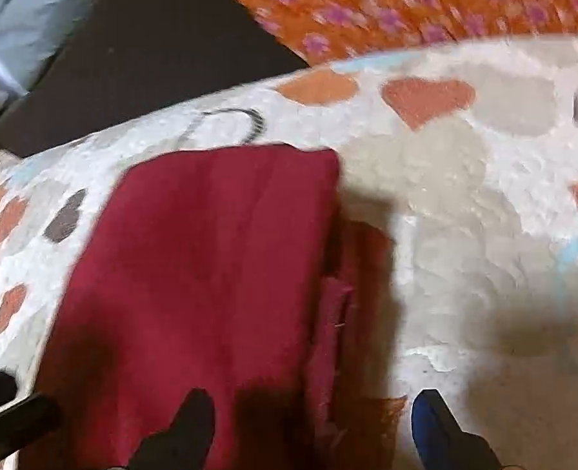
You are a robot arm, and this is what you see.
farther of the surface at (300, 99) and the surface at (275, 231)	the surface at (300, 99)
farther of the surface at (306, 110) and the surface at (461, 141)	the surface at (306, 110)
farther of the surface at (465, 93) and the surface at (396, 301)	the surface at (465, 93)
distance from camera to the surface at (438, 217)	24.5 cm
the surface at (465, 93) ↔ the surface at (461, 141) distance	7.4 cm
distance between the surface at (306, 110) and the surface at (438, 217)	18.6 cm
